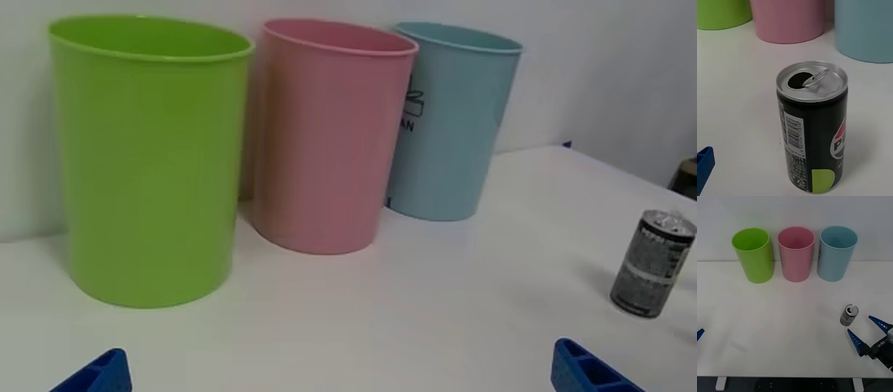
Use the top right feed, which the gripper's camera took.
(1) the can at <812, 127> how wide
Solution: Approx. 4.7 cm.
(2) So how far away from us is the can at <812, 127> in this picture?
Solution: Approx. 16.6 cm.
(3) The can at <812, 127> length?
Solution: Approx. 11.1 cm.
